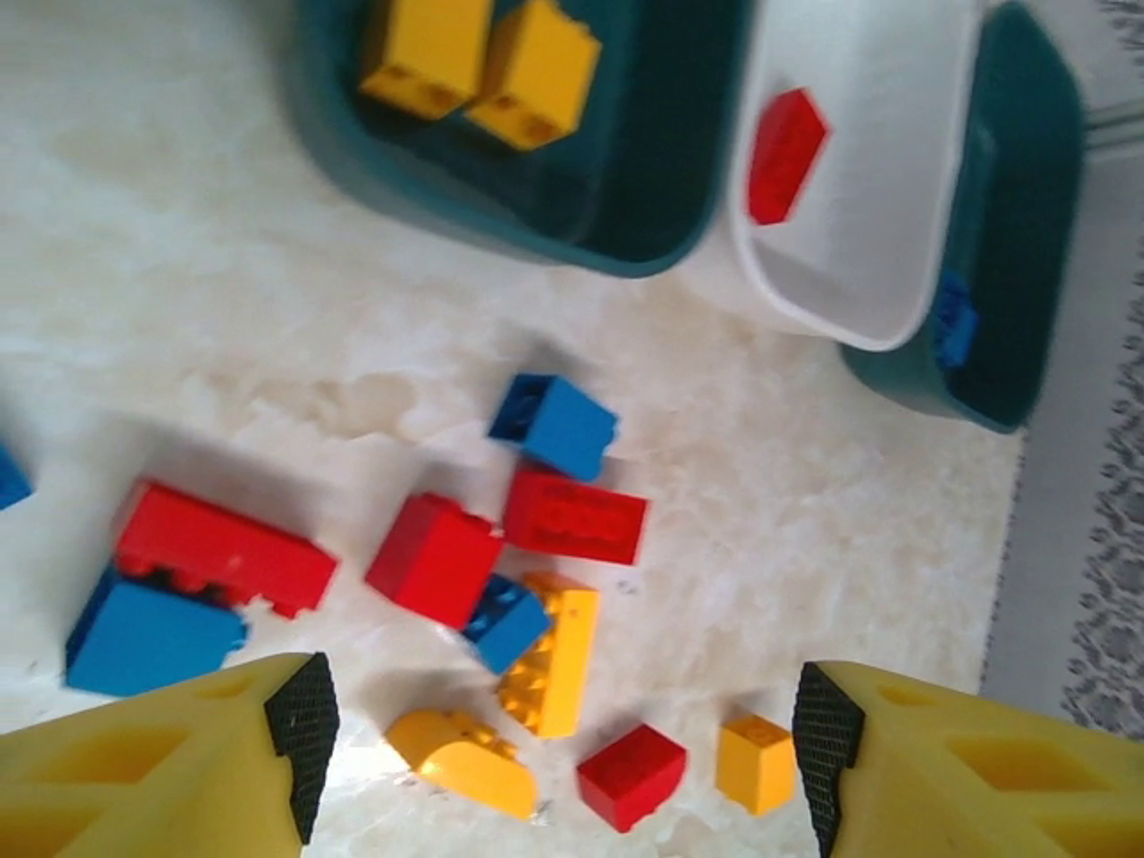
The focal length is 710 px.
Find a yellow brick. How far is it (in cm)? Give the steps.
Pixel: (422, 52)
Edges: (363, 51), (482, 61)
Span in the image = √((482 - 363)² + (61 - 51)²) = 119 px
Actual span ≈ 4.2 cm
Distance from the camera = focal length · actual span / span in the image = 710 · 4.2 / 119 = 25.1 cm
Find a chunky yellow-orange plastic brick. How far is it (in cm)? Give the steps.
Pixel: (542, 687)
Edges: (534, 732), (562, 575)
Span in the image = √((562 - 534)² + (732 - 575)²) = 159 px
Actual span ≈ 6.6 cm
Distance from the camera = focal length · actual span / span in the image = 710 · 6.6 / 159 = 29.5 cm
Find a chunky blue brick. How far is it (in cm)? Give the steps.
Pixel: (558, 424)
Edges: (504, 398), (606, 446)
Span in the image = √((606 - 504)² + (446 - 398)²) = 113 px
Actual span ≈ 4.8 cm
Distance from the camera = focal length · actual span / span in the image = 710 · 4.8 / 113 = 30.2 cm
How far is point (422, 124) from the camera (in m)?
0.269
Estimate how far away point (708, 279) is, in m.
0.322
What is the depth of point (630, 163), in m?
0.309
